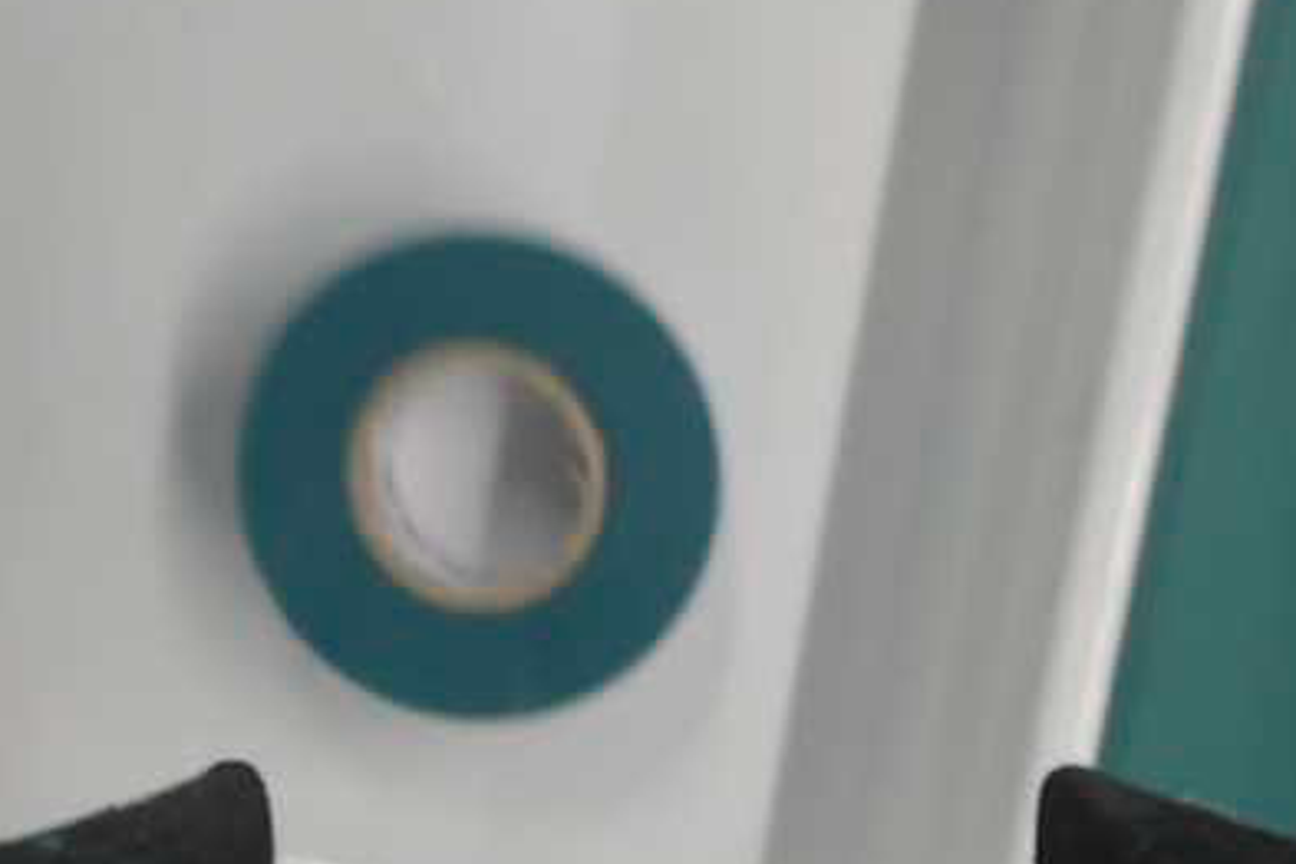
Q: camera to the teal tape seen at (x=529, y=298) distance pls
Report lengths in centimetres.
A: Approximately 29.6 cm.
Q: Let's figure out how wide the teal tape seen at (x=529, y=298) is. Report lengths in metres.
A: Approximately 0.068 m.
